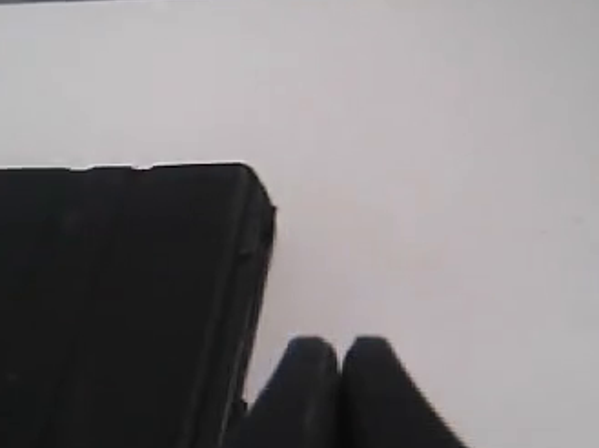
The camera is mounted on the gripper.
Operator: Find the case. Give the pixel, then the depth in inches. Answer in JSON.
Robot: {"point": [55, 352], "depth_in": 17}
